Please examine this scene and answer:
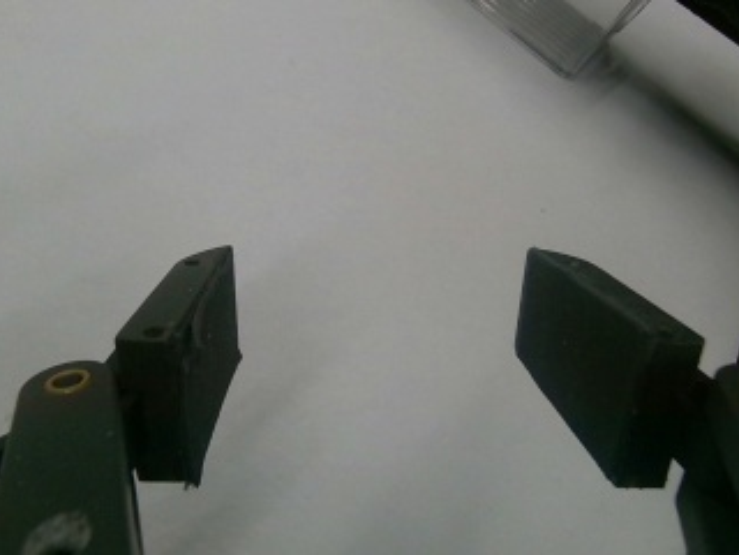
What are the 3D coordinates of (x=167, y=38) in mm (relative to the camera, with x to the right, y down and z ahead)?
(-89, -105, 213)

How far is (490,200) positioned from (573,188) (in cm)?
5.9

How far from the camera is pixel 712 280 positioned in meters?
0.278

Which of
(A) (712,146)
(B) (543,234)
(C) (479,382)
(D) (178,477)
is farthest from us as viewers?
(A) (712,146)

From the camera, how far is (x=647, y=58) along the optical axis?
383 mm

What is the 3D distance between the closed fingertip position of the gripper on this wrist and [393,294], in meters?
0.081

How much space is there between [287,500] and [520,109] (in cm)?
24.1

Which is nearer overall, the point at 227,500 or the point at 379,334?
the point at 227,500

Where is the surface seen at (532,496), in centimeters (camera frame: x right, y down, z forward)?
(5.5, 7.4, 17.4)

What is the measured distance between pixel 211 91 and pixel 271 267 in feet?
0.287

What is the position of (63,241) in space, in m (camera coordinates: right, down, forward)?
(-0.098, -0.011, 0.152)

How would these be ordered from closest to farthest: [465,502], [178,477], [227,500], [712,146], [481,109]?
[178,477] < [227,500] < [465,502] < [481,109] < [712,146]

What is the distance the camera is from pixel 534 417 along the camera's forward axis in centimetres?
19.0

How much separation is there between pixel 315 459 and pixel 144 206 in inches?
4.04

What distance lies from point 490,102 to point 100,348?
0.232 meters

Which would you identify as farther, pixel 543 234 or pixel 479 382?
pixel 543 234

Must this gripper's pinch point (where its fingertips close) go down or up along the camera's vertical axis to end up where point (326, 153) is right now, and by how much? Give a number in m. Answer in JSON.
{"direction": "up", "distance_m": 0.055}

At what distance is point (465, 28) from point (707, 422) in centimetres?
29.4

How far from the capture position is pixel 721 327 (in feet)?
0.856

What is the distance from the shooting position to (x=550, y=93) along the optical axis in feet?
1.016

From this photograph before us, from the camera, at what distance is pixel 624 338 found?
0.258 feet

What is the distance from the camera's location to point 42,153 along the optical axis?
0.537ft

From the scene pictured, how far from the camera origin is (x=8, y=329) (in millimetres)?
134

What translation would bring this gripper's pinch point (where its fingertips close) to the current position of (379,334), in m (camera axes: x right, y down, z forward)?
(0.003, 0.018, 0.070)

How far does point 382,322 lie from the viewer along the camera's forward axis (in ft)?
0.604

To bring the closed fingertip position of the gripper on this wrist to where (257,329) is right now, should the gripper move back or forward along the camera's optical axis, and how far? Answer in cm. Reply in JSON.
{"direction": "forward", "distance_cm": 5.1}

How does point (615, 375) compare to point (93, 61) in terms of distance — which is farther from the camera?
point (93, 61)
